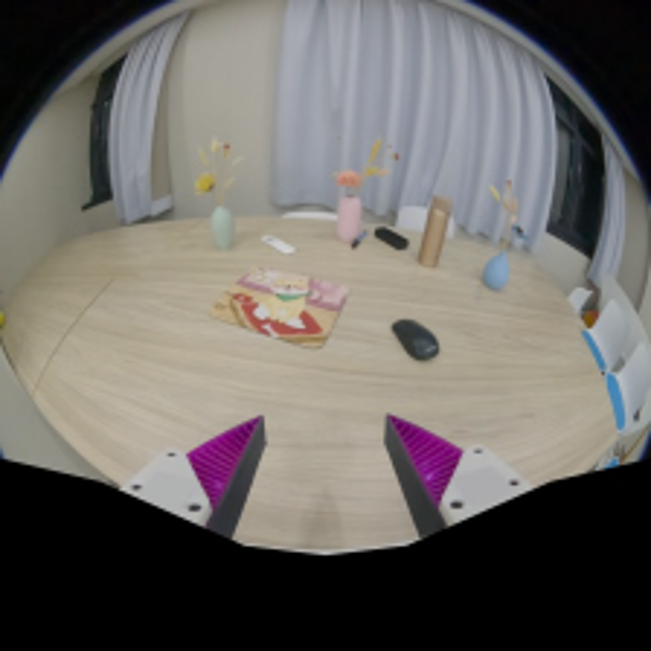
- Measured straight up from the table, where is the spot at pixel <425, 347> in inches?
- It's 1.1 inches up.
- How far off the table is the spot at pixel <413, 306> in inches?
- Its height is 0.0 inches.
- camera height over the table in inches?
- The camera is at 13.0 inches.
